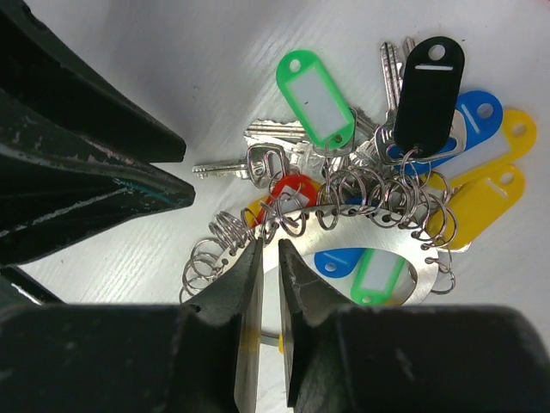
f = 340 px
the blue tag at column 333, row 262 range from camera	18.0 centimeters
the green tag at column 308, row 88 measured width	2.1 centimeters
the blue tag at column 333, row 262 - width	2.2 centimeters
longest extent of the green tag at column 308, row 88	4.9 centimeters
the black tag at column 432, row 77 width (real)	2.2 centimeters
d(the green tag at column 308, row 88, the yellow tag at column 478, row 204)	9.6 centimeters
